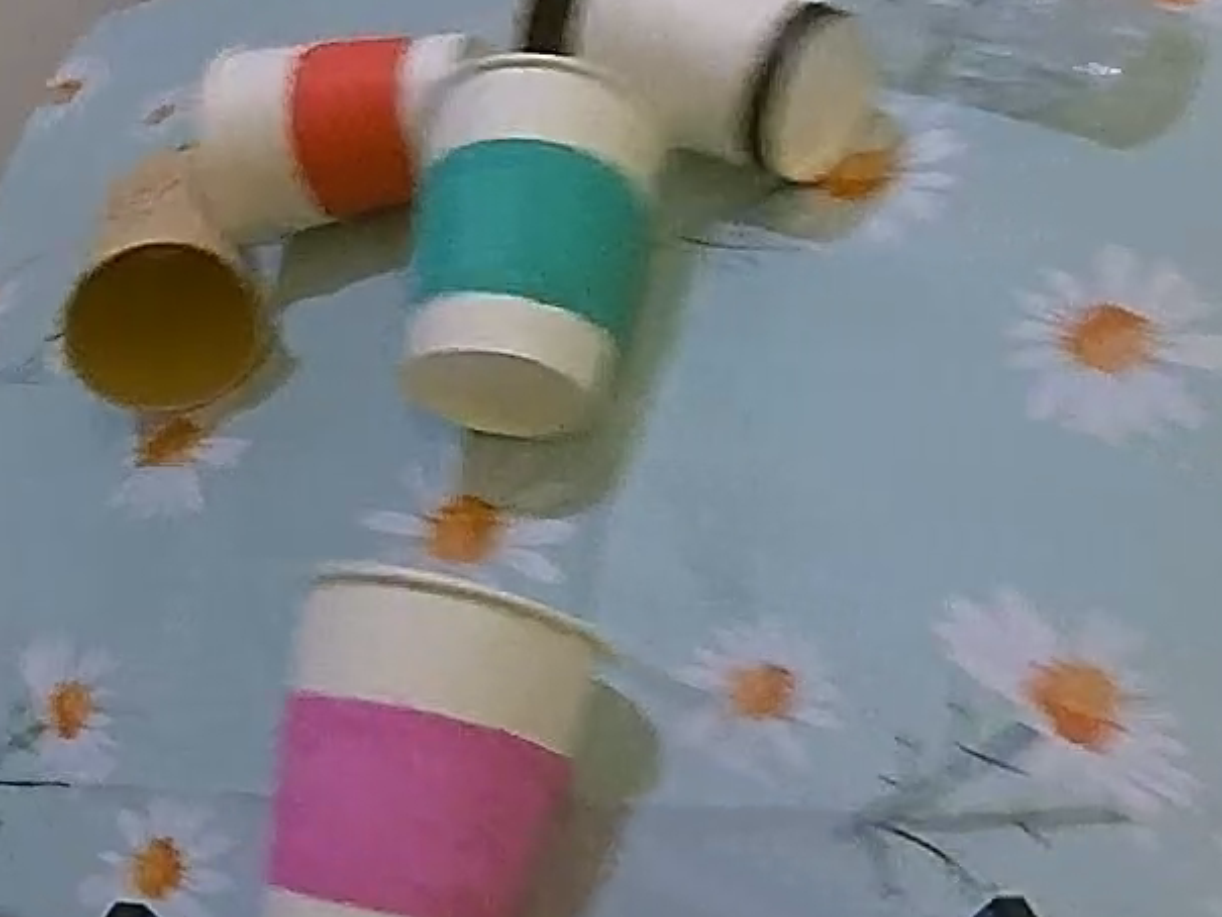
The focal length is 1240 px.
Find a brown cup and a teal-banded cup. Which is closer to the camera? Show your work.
Brown cup: at (166, 316), depth ≈ 40.7 cm
Teal-banded cup: at (524, 249), depth ≈ 31.3 cm
Comparison: 31.3 < 40.7
Answer: teal-banded cup
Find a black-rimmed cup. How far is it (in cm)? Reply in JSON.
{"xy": [705, 47], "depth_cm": 32.0}
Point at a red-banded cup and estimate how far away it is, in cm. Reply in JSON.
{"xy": [326, 132], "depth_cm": 38.0}
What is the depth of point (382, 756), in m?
0.25
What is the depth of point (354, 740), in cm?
25.5
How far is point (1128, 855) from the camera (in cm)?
24.0
